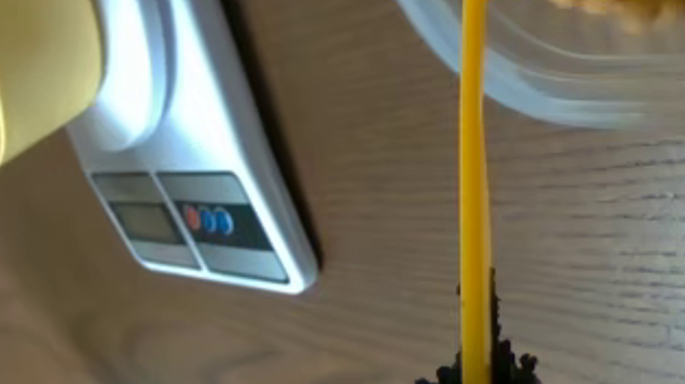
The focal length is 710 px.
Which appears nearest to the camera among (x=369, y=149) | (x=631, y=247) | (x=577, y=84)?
(x=577, y=84)

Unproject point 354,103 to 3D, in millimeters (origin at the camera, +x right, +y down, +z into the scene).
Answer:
(5, -32, 259)

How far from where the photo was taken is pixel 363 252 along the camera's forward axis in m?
0.291

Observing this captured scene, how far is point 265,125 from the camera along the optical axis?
0.304 m

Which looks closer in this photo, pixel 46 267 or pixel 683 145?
pixel 683 145

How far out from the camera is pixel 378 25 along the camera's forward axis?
9.26 inches

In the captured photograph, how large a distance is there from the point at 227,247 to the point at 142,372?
0.250 meters

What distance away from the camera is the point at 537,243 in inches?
8.75

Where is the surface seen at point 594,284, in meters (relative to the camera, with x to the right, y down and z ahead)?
(0.078, 0.029, 0.212)

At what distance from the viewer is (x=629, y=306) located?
0.205 m

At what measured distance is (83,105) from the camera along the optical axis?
0.306m

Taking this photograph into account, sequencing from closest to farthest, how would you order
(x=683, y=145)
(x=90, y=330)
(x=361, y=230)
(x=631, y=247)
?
1. (x=683, y=145)
2. (x=631, y=247)
3. (x=361, y=230)
4. (x=90, y=330)

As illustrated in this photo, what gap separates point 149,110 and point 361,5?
10.6 centimetres

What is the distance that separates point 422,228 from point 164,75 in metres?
0.118

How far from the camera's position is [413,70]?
0.761 ft

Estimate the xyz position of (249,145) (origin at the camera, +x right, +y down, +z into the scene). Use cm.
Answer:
(-3.5, -1.8, 28.8)

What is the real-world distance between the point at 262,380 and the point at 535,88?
324 millimetres

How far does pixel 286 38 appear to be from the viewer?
27.2 cm

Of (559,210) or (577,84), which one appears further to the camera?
(559,210)

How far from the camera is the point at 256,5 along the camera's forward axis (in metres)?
0.277

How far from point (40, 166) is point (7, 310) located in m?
0.296

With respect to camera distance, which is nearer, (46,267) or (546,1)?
(546,1)
